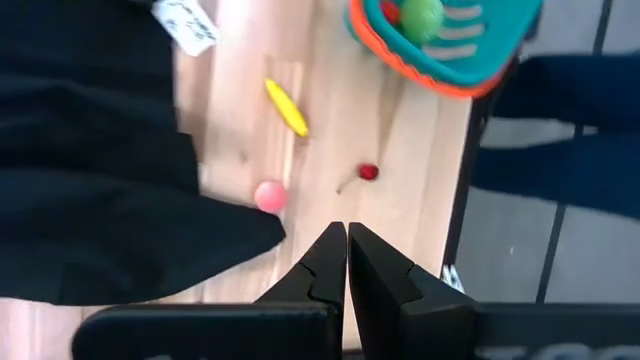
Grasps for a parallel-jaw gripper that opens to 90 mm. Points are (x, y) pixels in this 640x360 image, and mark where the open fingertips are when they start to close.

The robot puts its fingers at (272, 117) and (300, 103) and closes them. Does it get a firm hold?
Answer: Yes

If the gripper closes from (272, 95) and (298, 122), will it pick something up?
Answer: No

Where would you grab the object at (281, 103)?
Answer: [[270, 119], [300, 99]]

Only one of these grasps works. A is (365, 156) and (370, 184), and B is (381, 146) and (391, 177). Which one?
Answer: A

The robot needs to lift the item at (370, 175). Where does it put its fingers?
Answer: [[363, 155], [368, 186]]

